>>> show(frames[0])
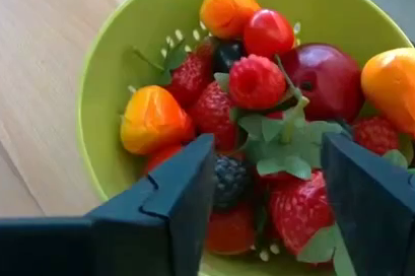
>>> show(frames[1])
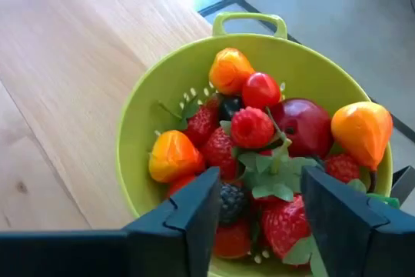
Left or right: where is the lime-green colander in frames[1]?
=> Right.
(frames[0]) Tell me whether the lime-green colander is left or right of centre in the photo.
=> Right.
